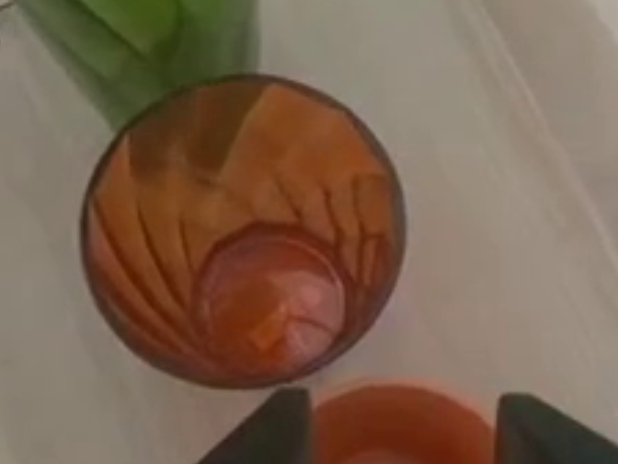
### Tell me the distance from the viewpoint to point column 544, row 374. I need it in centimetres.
I'd say 33.8 cm.

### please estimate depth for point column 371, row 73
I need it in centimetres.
Depth: 38.1 cm.

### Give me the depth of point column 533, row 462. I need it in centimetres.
About 8.7 cm.

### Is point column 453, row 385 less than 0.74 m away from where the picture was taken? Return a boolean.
True

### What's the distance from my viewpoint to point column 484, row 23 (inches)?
Somewhere near 15.1 in.

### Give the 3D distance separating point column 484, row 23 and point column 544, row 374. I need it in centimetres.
Estimated: 15.0 cm.

